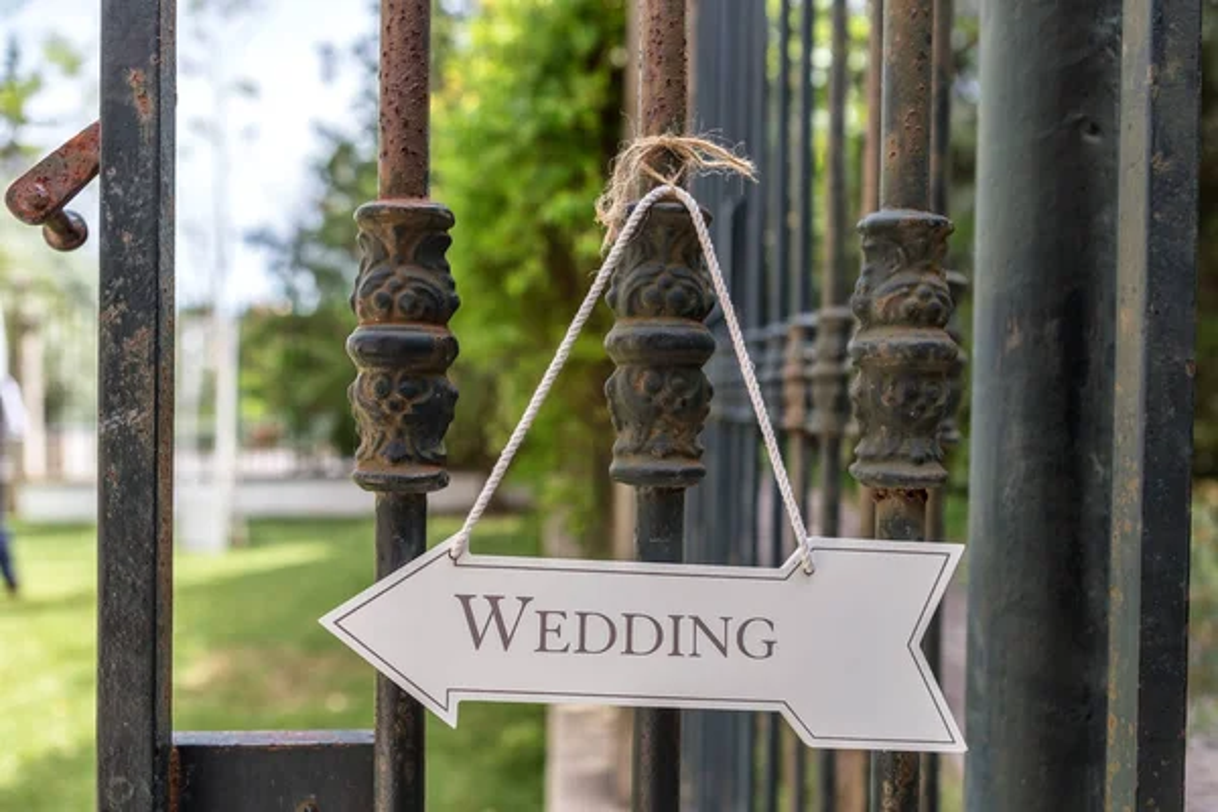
depth to the rope knot: 90.3 cm
max dimension of the white painted sign @ (674, 636): 29.3 cm
Distance (the rope knot @ (662, 173), the white painted sign @ (674, 636)): 23.7 cm
